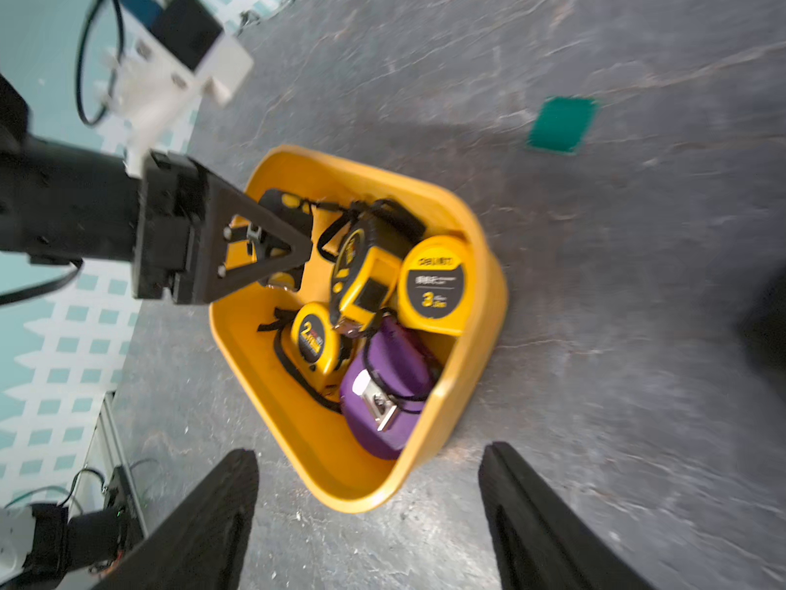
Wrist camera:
Prompt: If the hand keeps moving straight where it points, how far until the fingertips are level with the small green card at pixel (560, 128)? Tell me briefly.
Response: 14.9cm ahead.

Prompt: If the gripper were to line up with the small green card at pixel (560, 128), would it shift left or right? Tell me briefly.
Response: For the small green card at pixel (560, 128), it's right.

